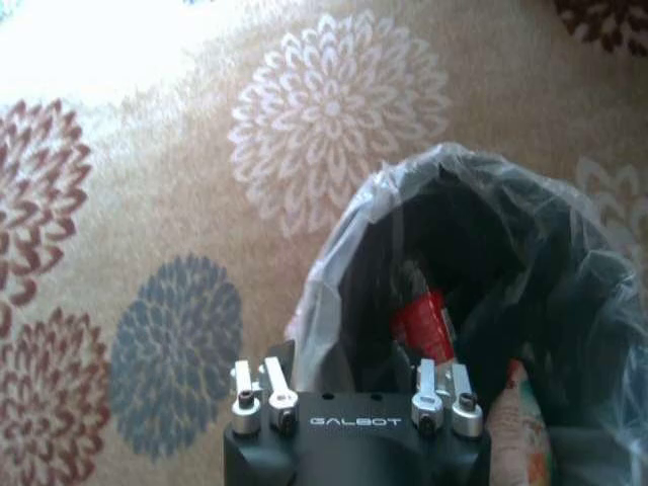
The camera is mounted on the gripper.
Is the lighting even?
No, the top left is very bright while the inside of the bin is dark.
Find the distance between the spot at <371, 82> and the camera. Give it in cm.
72.7cm
Please tell me the depth of the carpet located at <152, 204> as seen from the camera. Give it in cm.
70.4cm
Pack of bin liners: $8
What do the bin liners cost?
$8
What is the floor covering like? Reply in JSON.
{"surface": "carpet", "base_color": "beige", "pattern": "floral"}
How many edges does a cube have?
12 edges
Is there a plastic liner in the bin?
Yes, a clear one.
